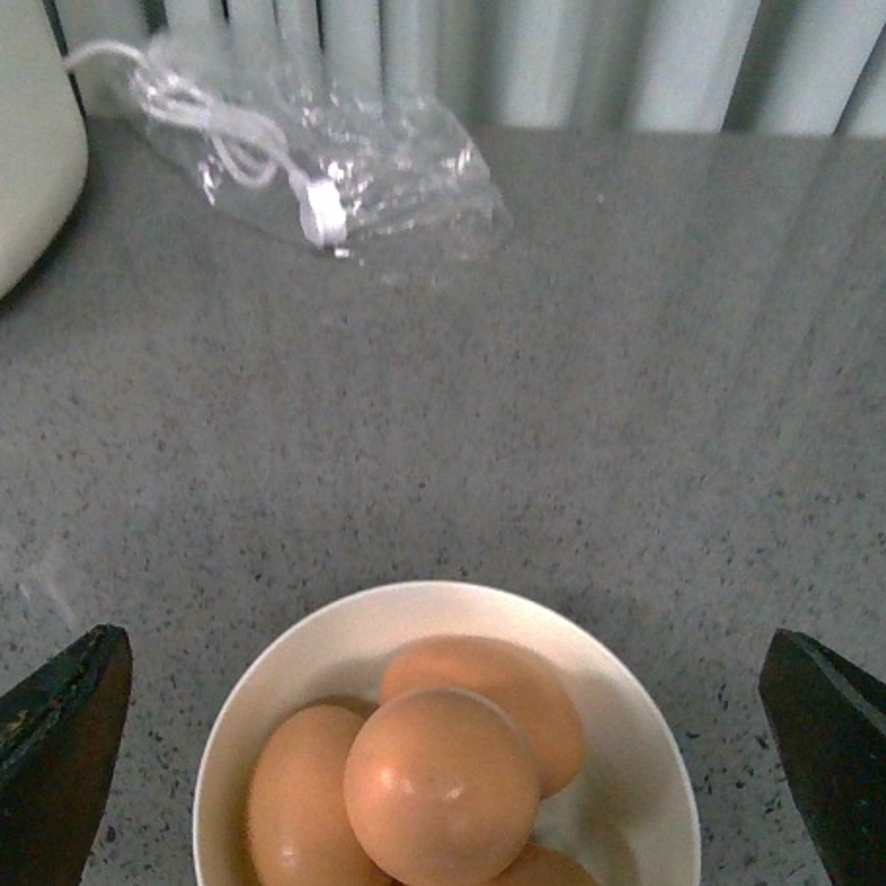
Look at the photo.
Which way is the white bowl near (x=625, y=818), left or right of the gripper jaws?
right
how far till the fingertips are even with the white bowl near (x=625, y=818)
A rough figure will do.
Looks like 2 in.
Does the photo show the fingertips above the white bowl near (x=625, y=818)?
Yes.
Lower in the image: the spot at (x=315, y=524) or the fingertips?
The fingertips are lower in the image.
